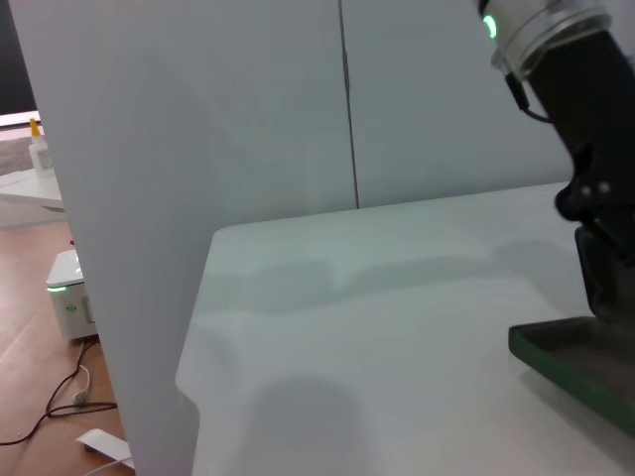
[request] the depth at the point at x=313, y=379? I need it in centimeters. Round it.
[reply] It's about 45 cm away.
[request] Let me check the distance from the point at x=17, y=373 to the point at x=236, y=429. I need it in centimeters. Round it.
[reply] Estimated: 197 cm.
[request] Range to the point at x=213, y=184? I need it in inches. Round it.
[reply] It's 34 in away.
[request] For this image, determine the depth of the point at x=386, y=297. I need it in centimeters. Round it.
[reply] Close to 58 cm.
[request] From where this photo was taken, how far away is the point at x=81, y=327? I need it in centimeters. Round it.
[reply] Its depth is about 226 cm.
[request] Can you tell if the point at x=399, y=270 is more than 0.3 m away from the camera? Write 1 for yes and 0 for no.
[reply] 1
